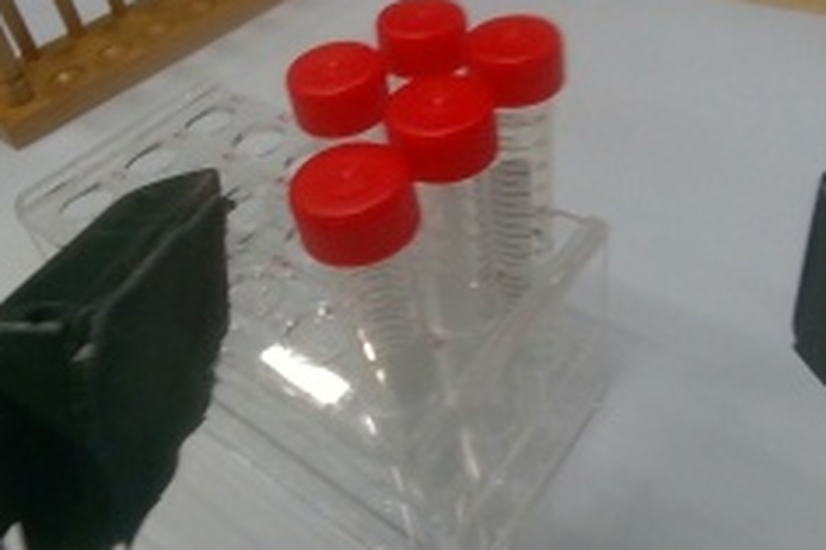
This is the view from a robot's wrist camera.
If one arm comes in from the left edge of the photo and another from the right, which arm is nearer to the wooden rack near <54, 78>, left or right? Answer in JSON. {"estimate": "left"}
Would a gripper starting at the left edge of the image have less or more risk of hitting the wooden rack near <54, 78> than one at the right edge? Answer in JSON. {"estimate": "more"}
